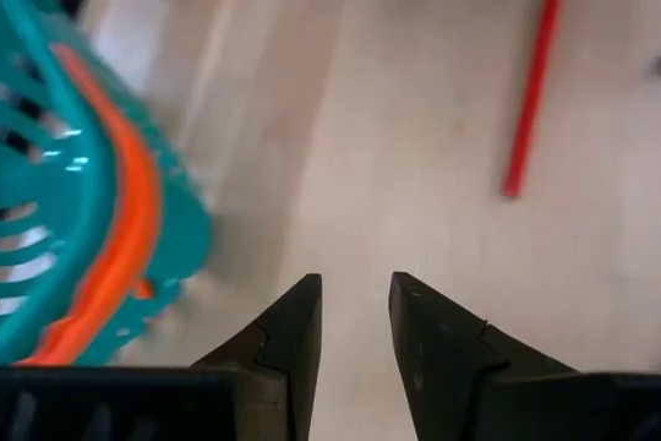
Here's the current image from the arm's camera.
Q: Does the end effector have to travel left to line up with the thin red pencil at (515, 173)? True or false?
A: False.
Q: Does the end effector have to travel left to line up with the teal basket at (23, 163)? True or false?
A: True.
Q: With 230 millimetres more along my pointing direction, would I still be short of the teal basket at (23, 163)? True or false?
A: False.
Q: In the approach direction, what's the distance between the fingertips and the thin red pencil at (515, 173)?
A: 7.2 centimetres.
